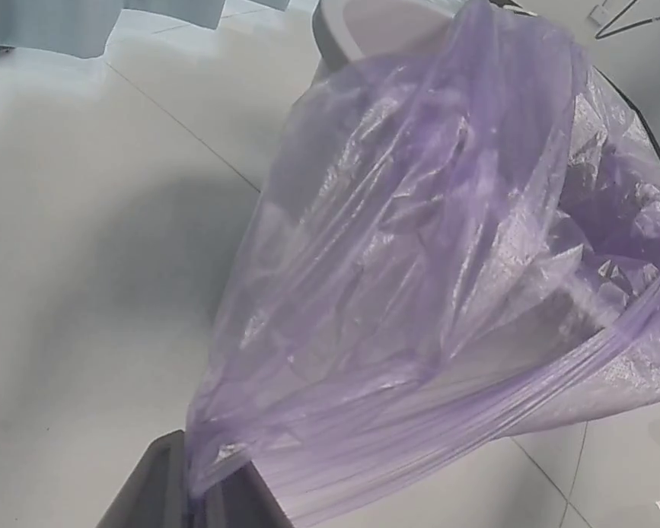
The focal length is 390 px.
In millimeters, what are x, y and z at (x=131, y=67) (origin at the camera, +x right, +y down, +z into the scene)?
(-241, -257, 424)

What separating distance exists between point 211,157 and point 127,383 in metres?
0.255

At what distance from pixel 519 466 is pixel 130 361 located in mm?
391

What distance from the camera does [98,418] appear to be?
0.228 metres

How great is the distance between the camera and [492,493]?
0.359 meters

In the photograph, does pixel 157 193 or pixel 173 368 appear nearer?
pixel 173 368

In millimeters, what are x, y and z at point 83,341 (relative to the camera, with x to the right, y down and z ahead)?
(-173, 61, 246)

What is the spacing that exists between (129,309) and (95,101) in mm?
262

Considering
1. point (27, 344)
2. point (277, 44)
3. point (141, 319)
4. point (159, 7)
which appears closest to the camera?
point (27, 344)

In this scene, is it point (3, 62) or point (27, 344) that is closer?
point (27, 344)

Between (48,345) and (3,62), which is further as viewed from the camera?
(3,62)

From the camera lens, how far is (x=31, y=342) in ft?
0.734

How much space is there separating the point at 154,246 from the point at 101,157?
117mm

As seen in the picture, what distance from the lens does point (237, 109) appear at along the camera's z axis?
1.539 ft

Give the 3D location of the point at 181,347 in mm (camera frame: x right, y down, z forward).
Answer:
(-109, 66, 285)

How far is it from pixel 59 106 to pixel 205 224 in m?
0.221

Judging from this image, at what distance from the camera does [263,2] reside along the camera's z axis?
61.4 cm

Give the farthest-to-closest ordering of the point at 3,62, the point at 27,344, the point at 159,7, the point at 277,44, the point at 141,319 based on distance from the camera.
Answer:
the point at 277,44 > the point at 159,7 > the point at 3,62 > the point at 141,319 > the point at 27,344

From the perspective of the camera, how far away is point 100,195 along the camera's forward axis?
0.312m

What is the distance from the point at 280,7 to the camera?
632 mm

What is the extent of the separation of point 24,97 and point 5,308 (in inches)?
10.35

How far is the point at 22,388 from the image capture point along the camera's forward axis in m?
0.206

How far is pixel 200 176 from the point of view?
38.1 cm
